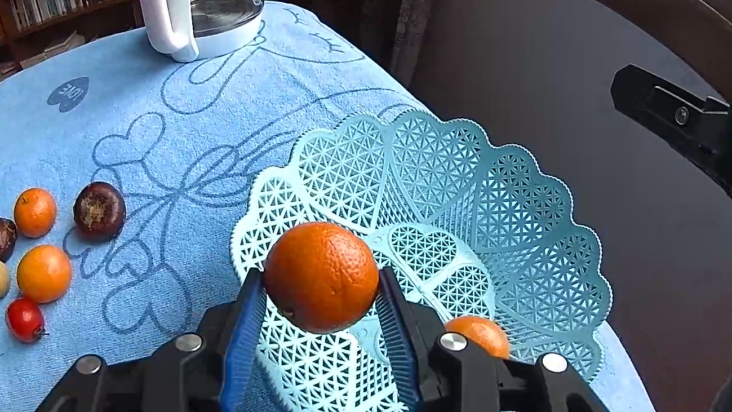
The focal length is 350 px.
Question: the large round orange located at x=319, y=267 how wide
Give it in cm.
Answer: 4 centimetres

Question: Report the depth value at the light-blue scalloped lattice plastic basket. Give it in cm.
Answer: 23 centimetres

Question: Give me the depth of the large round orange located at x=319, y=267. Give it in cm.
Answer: 10 centimetres

